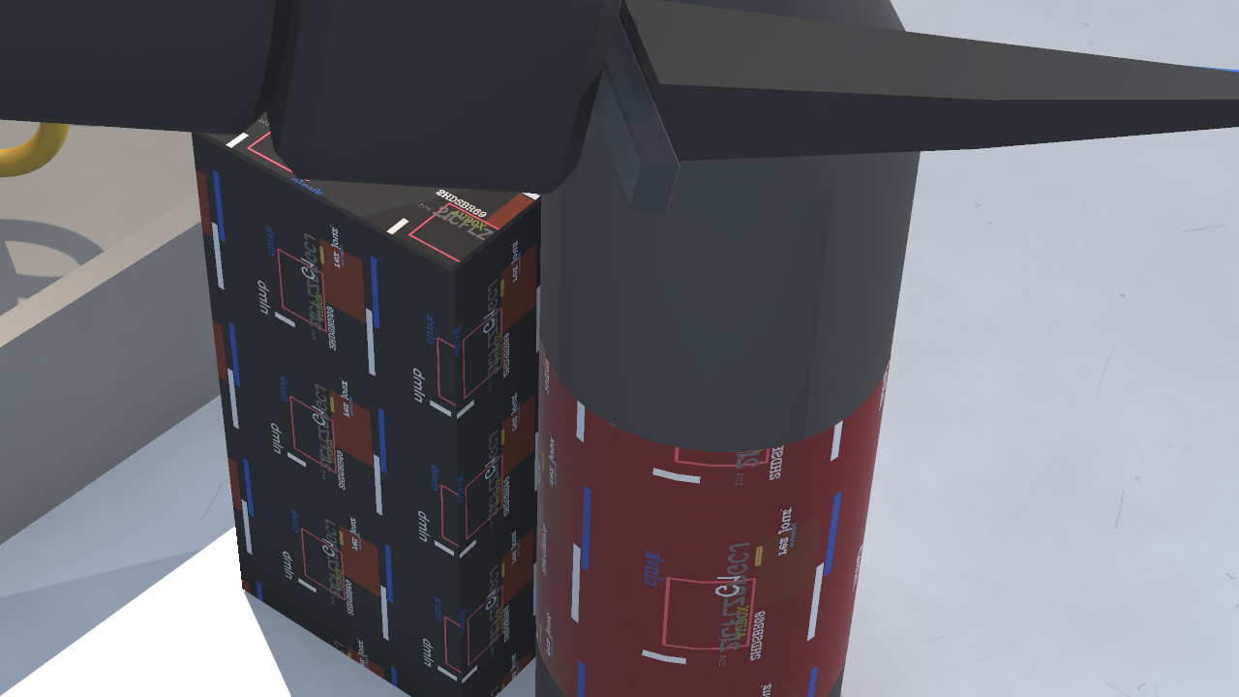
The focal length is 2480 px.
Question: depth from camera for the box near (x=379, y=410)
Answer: ~0.651 m

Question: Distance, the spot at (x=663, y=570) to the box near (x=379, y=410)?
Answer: ~0.089 m

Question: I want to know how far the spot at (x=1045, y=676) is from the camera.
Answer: ~0.741 m

